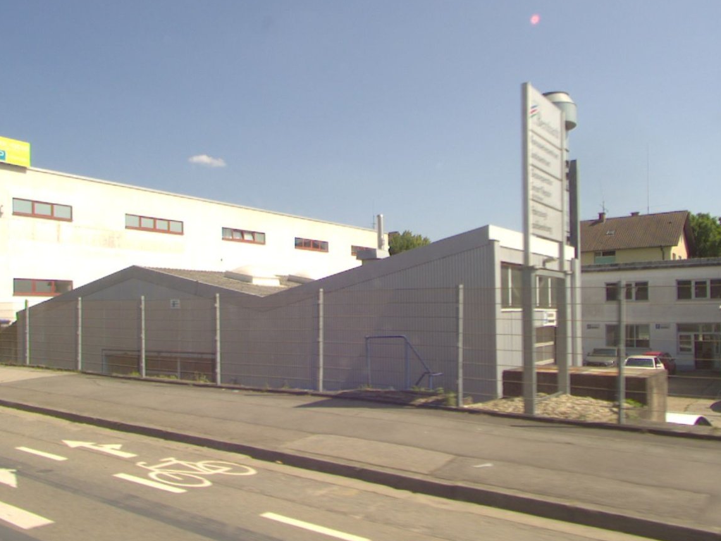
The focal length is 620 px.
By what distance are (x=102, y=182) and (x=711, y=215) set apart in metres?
67.4

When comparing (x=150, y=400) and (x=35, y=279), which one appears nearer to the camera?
(x=150, y=400)

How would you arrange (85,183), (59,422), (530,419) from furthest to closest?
(85,183) → (59,422) → (530,419)

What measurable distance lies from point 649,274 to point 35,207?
35653 millimetres

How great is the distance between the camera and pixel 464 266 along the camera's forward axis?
14282 mm

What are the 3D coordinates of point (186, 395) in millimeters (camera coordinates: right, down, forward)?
(-2999, 2068, 10462)

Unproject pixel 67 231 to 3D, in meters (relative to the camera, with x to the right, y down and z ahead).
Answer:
(-16.08, -2.08, 33.30)

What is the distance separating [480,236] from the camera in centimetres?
1406

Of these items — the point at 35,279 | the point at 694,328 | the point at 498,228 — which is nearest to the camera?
the point at 498,228

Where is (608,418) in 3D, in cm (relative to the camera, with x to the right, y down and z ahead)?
(348, 201, 890)

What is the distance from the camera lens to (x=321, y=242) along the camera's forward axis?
5208 cm

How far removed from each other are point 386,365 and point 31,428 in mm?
8693

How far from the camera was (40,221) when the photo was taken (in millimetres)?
32032

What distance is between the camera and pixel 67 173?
110 ft

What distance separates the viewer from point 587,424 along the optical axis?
302 inches

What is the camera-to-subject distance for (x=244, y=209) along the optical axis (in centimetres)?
4469

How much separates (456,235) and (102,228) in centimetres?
2694

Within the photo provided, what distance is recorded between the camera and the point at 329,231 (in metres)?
53.0

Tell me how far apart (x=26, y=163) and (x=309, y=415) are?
29.2 metres

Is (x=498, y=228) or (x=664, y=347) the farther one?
(x=664, y=347)

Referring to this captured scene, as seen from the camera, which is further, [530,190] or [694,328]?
[694,328]

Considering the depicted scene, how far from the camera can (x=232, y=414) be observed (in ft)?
28.4

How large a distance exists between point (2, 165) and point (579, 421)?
103 ft
